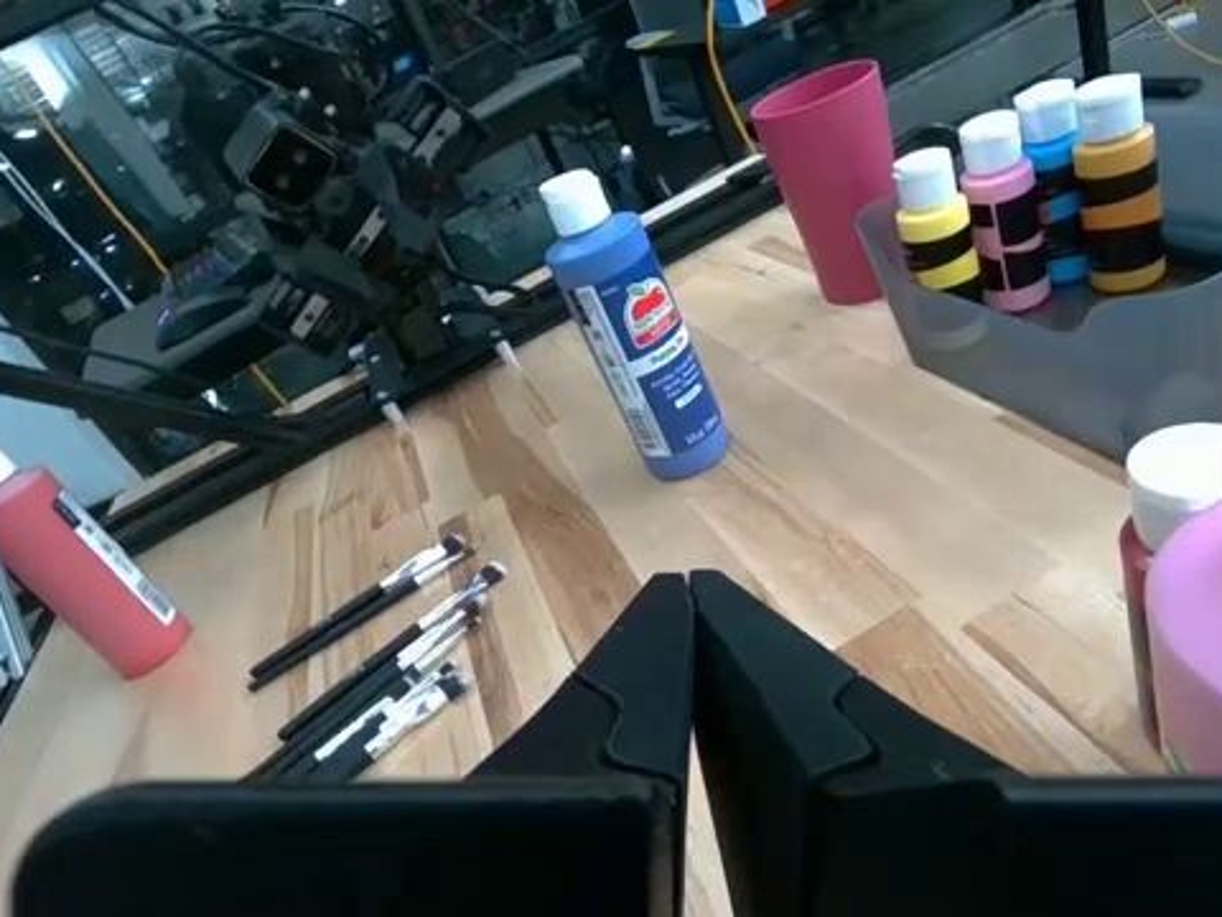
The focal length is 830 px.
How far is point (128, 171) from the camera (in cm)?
334.8
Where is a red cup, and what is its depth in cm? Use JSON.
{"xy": [821, 123], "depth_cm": 46.3}
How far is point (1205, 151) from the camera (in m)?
0.386
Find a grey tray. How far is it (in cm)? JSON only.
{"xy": [1116, 368], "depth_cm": 30.5}
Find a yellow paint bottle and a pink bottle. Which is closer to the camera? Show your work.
Yellow paint bottle: pixel (935, 212), depth ≈ 39.5 cm
Pink bottle: pixel (29, 520), depth ≈ 45.9 cm
Compare the depths: 39.5 < 45.9
Closer: yellow paint bottle
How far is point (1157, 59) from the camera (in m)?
3.064
